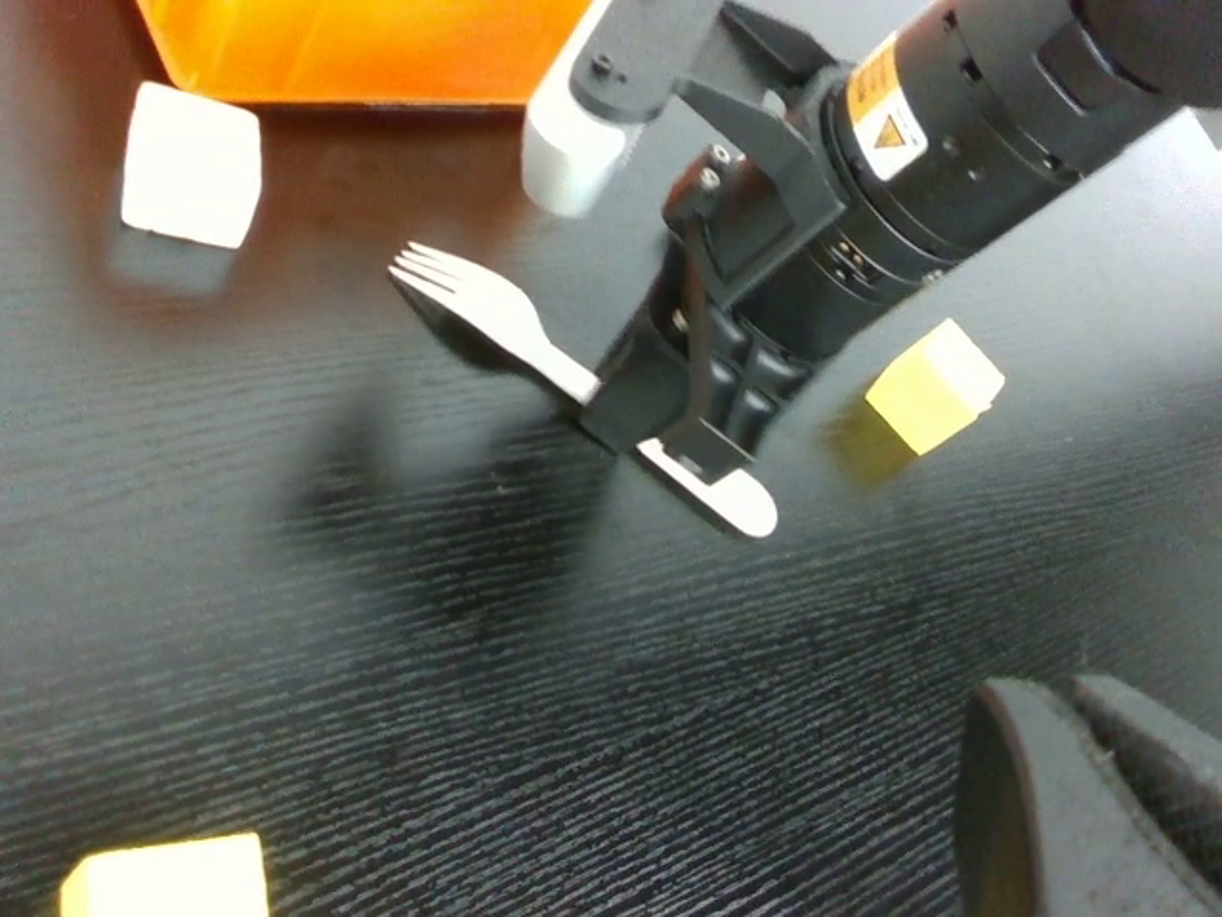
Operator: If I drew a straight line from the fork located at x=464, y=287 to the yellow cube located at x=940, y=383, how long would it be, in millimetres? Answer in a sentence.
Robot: Measured in 3D, the distance from the fork located at x=464, y=287 to the yellow cube located at x=940, y=383 is 203 millimetres.
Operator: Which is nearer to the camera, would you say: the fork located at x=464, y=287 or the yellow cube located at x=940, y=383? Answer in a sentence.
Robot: Measured from the camera, the closer of the fork located at x=464, y=287 and the yellow cube located at x=940, y=383 is the fork.
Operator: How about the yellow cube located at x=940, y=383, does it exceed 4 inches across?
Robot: no
